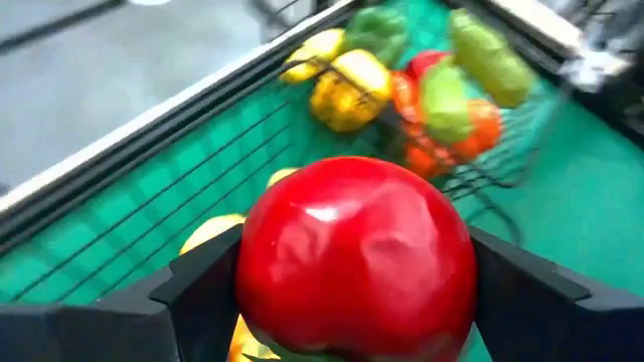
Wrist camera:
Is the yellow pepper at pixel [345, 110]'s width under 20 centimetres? yes
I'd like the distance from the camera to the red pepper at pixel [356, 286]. 7.3 centimetres
